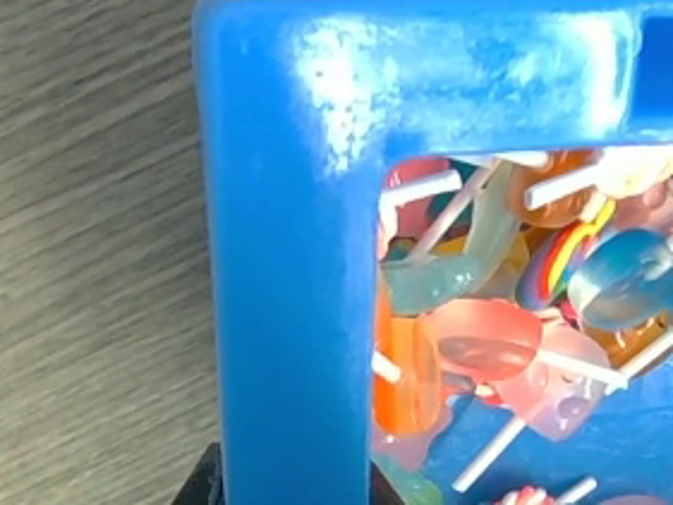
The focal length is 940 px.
In this image, is the blue bin seen at (x=293, y=252) over 44 millimetres away from the camera? Reply YES or NO. YES
Compute the depth difference, the surface at (x=171, y=111) minus the surface at (x=255, y=154). [millimetres] Use a full sentence. Measured from the camera, the surface at (x=171, y=111) sits behind the surface at (x=255, y=154) by 100 millimetres.
Depth difference? the surface at (x=604, y=412) vs. the surface at (x=360, y=405). [millimetres] Use a full sentence. The additional distance from the camera to the surface at (x=604, y=412), beyond the surface at (x=360, y=405), is 122 millimetres.
I need to know: is the surface at (x=525, y=223) nearer the camera than the surface at (x=319, y=175) is? Reply YES or NO. NO
